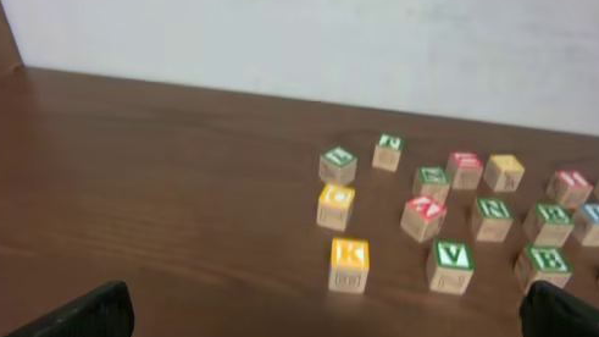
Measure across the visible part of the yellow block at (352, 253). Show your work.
Physical size ≈ 2.9 cm
Endpoints: (332, 251), (367, 255)
Size in pixels = √((367 - 332)² + (255 - 251)²) = 35 px
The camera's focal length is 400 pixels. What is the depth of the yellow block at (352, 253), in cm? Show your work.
Distance from the camera = focal length · physical size / size in pixels = 400 · 2.9 / 35 = 33.1 cm
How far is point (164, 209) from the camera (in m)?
0.388
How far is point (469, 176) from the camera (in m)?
0.444
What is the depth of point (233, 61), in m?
0.593
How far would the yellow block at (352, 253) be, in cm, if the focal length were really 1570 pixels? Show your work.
Distance from the camera = focal length · physical size / size in pixels = 1570 · 2.9 / 35 = 130.1 cm
